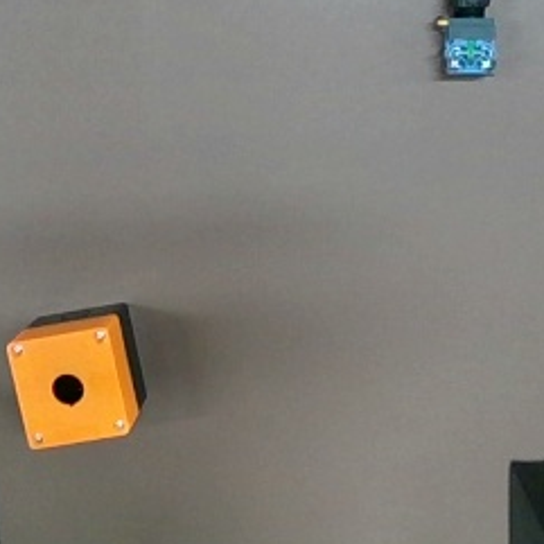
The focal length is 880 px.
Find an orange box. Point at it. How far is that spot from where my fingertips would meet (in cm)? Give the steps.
Where the fingertips would meet: at (252, 479), depth ≈ 16.4 cm
Orange box: at (75, 360), depth ≈ 58.9 cm
Forward = object depth - fingertip depth = 58.9 - 16.4 = 42.5 cm
Right of the fingertips ≈ -14.8 cm
Down from the fingertips ≈ 7.4 cm
Straight-line distance = √(forward² + right² + down²) = √(42.5² + (-14.8)² + 7.4²) = 45.6 cm
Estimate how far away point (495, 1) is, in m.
0.616
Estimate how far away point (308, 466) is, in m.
0.662
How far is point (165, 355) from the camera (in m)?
0.653
